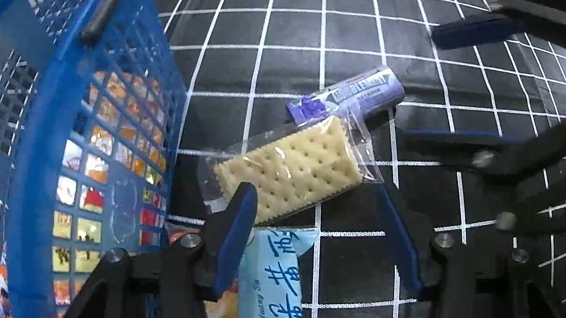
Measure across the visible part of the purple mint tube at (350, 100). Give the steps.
Physical span ≈ 7.4 cm
Opposite edges: (295, 122), (399, 81)
Span in the image = √((399 - 295)² + (122 - 81)²) = 112 px
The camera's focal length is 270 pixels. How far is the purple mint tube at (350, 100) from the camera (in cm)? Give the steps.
Depth = focal length × physical span / span in the image = 270 × 7.4 / 112 = 17.8 cm
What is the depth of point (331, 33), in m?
0.221
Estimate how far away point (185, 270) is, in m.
0.062
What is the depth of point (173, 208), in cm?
15.4
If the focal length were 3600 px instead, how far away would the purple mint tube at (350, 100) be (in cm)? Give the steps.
Depth = focal length × physical span / span in the image = 3600 × 7.4 / 112 = 237.9 cm
